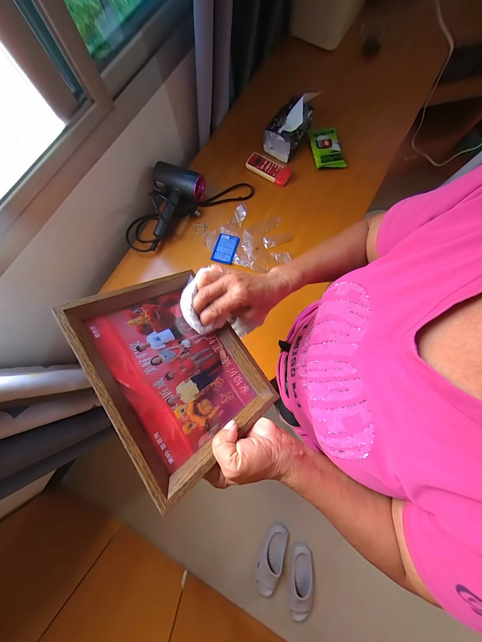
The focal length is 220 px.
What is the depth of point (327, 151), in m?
0.641
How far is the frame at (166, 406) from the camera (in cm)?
26.5
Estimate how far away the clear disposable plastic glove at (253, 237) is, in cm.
62.3
